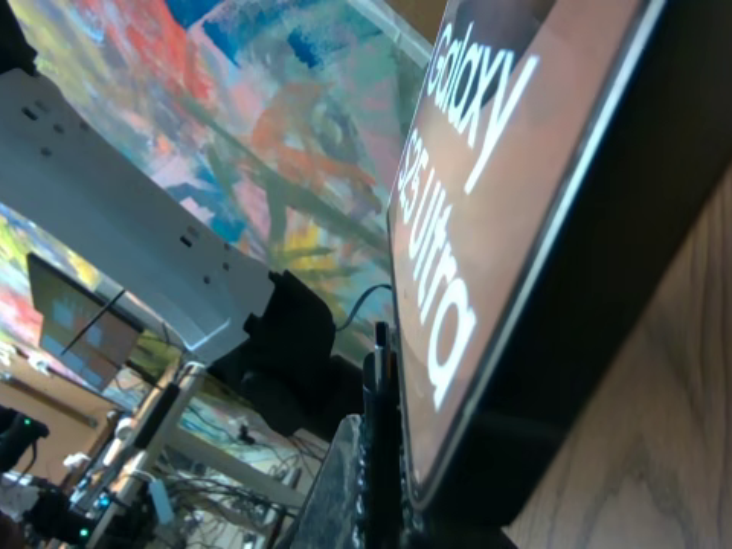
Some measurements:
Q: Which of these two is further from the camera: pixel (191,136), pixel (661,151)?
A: pixel (191,136)
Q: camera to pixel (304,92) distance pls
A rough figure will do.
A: about 904 mm
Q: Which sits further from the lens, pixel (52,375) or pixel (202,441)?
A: pixel (52,375)
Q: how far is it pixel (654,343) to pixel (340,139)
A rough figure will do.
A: about 780 mm
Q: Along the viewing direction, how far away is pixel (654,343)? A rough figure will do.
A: about 268 mm
